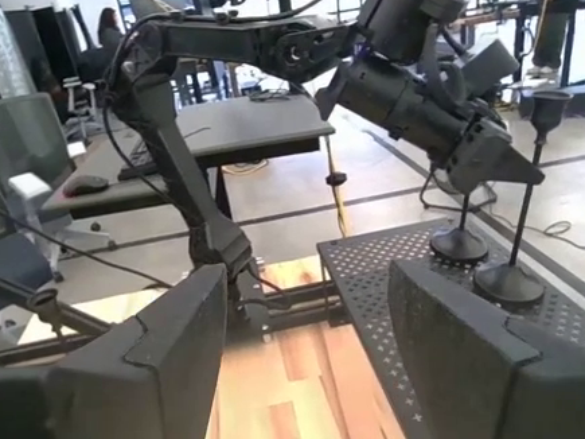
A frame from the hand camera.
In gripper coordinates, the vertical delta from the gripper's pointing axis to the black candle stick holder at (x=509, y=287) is 18.5 cm down.
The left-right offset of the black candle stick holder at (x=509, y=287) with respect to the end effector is 23.6 cm right.
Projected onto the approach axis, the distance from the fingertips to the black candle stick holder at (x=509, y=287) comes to 29.5 cm.
